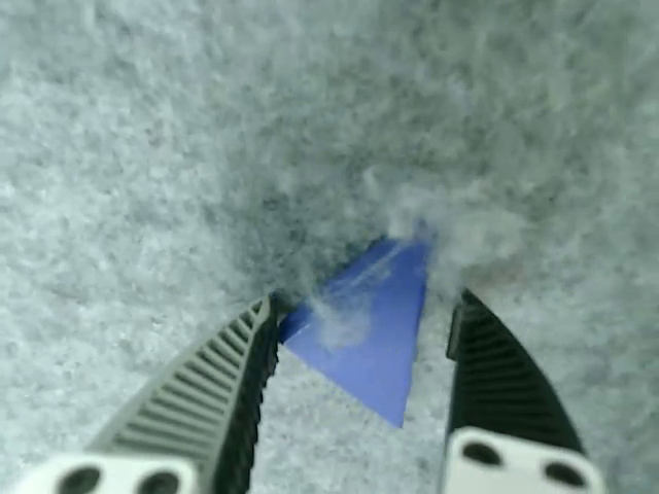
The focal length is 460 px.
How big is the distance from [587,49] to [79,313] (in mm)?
137

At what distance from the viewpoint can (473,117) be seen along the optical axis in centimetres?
10.3

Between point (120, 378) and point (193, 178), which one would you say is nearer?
point (193, 178)

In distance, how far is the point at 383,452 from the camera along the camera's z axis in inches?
5.95

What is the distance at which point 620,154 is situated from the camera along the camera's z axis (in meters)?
0.108

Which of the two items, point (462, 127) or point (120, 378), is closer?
point (462, 127)

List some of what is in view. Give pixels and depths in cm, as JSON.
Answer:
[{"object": "dark blue triangle", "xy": [373, 329], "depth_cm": 12.1}]

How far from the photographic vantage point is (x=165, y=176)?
11.0 cm

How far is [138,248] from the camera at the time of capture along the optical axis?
0.118m

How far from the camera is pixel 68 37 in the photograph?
0.315 feet

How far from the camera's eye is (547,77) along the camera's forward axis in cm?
9.9

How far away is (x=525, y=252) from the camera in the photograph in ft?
0.391

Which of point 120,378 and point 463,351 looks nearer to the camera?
point 463,351

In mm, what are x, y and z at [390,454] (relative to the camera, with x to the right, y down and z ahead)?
(20, 66, 152)

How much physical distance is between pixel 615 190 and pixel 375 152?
59mm

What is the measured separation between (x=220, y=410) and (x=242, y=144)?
0.058 meters

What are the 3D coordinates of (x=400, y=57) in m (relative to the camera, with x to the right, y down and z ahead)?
(0.015, -0.040, 0.097)
